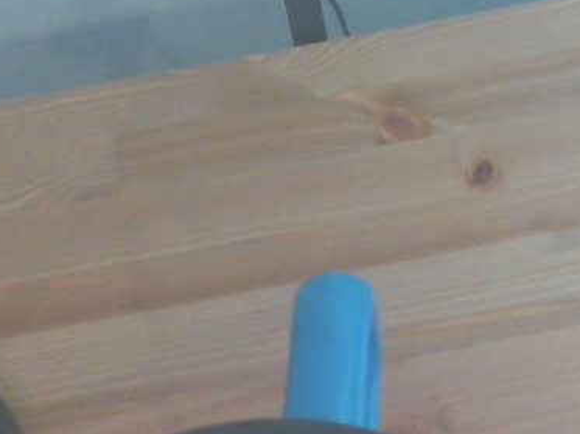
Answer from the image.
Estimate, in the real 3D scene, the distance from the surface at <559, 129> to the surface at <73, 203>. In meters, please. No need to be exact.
0.30 m.
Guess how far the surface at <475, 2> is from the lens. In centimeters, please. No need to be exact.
106 cm.
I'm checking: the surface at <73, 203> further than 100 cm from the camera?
No.
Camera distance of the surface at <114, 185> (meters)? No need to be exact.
0.60 m.
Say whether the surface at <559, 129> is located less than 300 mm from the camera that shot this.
No.
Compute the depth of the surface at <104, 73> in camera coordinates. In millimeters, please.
1093 mm.
